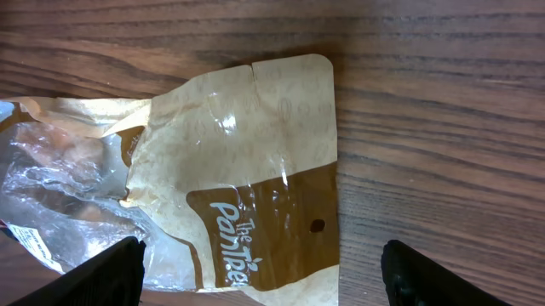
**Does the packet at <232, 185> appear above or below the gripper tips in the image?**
Above.

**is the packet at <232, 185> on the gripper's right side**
No.

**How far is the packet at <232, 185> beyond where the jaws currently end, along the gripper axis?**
2.4 cm.

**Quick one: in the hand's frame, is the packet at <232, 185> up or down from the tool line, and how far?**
Up by 1.2 cm.

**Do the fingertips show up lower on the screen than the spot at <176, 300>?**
No.

